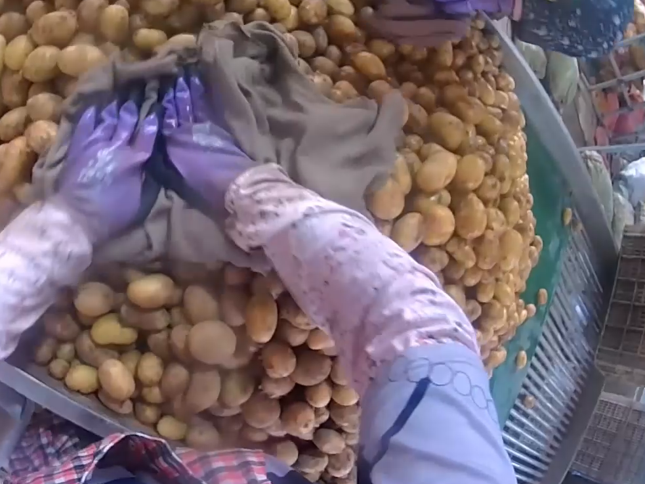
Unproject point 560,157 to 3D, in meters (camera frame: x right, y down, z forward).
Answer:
(0.662, -0.207, 0.938)

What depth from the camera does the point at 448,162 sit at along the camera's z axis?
1.469 ft

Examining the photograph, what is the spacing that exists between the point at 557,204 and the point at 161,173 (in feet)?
3.215

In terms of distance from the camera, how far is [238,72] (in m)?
0.397

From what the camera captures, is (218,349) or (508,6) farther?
(508,6)

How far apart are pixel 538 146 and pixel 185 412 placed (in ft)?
3.191

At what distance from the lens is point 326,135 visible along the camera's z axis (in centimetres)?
41.6

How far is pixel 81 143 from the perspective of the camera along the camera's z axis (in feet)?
1.076

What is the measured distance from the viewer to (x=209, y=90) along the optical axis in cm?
40.6

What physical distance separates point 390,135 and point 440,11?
0.899 feet

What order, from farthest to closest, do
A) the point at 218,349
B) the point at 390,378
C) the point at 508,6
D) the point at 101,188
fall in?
the point at 508,6, the point at 218,349, the point at 101,188, the point at 390,378

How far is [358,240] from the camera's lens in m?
0.328

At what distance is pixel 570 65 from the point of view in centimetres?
202.4

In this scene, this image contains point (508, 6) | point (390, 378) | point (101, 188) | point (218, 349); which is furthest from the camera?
point (508, 6)

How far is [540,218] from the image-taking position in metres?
0.966

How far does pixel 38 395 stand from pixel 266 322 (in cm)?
26.7

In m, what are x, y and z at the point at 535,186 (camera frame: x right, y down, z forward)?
(0.581, -0.134, 0.962)

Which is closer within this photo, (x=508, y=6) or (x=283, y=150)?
(x=283, y=150)

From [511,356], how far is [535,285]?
193 mm

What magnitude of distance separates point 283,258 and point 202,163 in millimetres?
128

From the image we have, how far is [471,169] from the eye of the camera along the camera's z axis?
481 mm

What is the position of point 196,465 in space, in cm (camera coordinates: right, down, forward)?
(-8.7, 17.5, 26.7)
